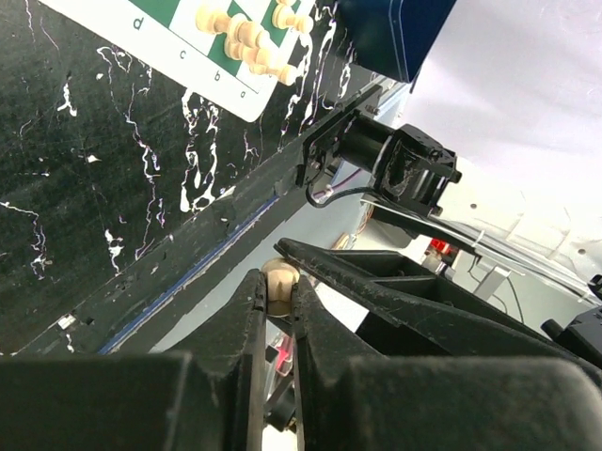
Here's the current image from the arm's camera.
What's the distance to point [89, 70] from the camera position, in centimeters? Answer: 18.1 cm
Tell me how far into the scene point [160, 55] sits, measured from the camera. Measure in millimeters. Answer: 211 mm
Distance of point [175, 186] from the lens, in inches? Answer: 11.1 in
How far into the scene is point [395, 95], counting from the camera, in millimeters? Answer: 684 mm
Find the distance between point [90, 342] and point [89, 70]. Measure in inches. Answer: 7.6 in
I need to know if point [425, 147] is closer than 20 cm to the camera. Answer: no
